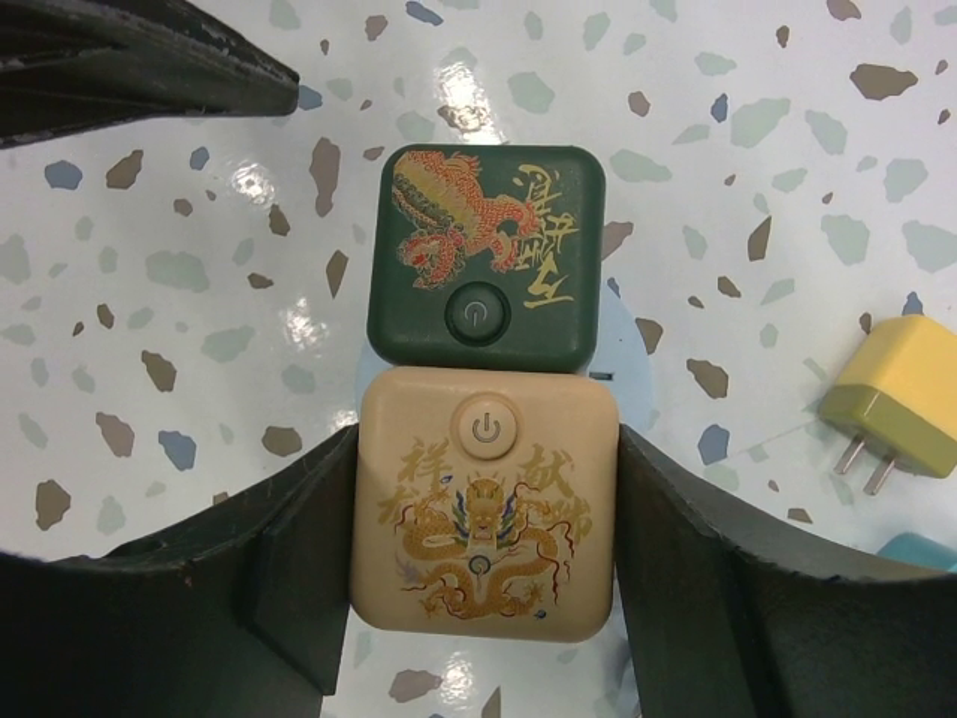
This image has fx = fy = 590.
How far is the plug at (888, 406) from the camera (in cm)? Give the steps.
Real size ≈ 5.6 cm
Endpoints: (888, 320), (888, 474)
Size in pixels = 474 − 320 = 154 px
Depth = focal length × real size / size in pixels = 590 × 5.6 / 154 = 21.5 cm
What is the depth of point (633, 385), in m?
0.23
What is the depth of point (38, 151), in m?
0.24
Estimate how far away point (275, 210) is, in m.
0.23
